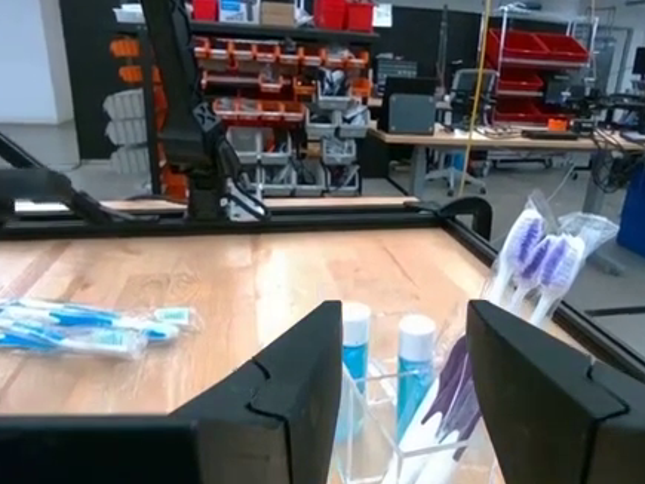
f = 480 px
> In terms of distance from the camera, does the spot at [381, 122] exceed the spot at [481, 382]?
Yes
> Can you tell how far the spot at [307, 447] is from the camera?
It's about 0.07 metres away.
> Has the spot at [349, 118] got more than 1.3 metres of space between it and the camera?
Yes
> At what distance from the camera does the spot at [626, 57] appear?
Approximately 4.73 metres.
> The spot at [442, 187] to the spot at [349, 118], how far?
1.63 metres
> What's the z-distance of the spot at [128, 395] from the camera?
About 0.37 metres.
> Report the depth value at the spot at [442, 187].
3.66 metres.
